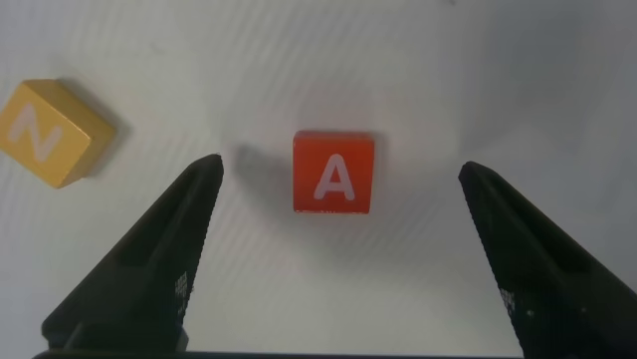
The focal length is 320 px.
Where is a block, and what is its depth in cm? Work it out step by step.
Location: (334, 172)
Edges: (293, 172), (372, 172)
Apparent size = 372 - 293 = 79 px
Physical size ~ 3.0 cm
Distance = focal length * physical size / apparent size = 320 * 3.0 / 79 = 12.2 cm
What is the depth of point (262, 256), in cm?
15.2
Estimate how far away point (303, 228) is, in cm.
14.7
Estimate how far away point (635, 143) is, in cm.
13.2
